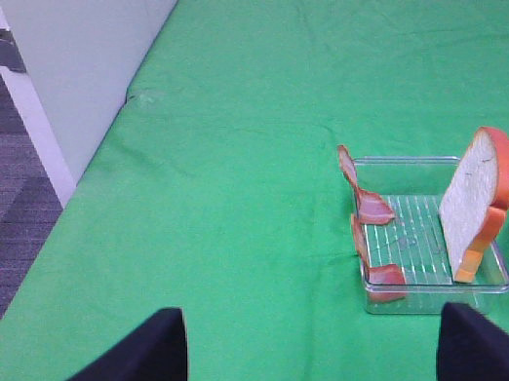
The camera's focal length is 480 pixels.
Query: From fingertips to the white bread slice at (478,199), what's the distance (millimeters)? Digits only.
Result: 373
